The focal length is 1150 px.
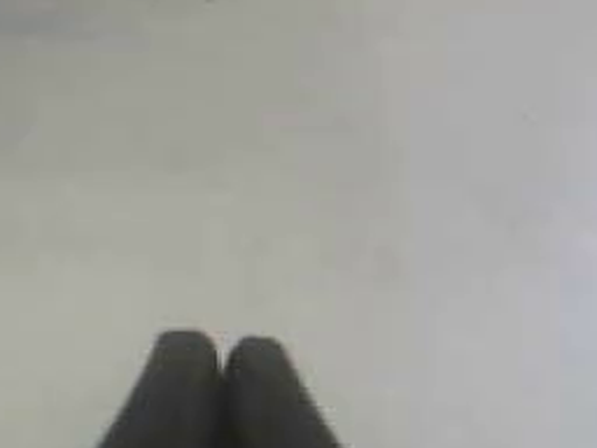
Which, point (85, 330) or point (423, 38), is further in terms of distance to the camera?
point (423, 38)

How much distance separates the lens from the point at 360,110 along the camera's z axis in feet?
1.482

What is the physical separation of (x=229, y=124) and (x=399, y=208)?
76mm

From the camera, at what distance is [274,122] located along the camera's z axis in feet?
1.450

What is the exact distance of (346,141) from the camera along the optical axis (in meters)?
0.436

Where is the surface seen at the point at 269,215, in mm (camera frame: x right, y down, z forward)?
(-10, -3, 398)

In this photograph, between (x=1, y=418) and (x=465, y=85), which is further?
(x=465, y=85)

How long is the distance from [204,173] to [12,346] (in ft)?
0.341

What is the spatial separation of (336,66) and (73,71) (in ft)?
0.357

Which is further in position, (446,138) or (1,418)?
(446,138)

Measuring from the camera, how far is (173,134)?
0.430 metres

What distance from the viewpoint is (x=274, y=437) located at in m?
0.095

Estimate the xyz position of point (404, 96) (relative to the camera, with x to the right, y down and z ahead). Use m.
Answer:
(0.042, -0.051, 0.461)

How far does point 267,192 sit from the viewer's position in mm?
408

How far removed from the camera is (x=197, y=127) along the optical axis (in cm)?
43.5

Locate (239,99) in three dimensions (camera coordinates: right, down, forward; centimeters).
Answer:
(-2.3, -4.9, 45.3)

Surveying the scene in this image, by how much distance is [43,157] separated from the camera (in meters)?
0.413

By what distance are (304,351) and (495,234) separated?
8.8 centimetres

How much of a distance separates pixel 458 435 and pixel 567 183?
130mm

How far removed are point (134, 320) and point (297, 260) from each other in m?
0.060

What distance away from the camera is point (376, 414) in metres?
0.336
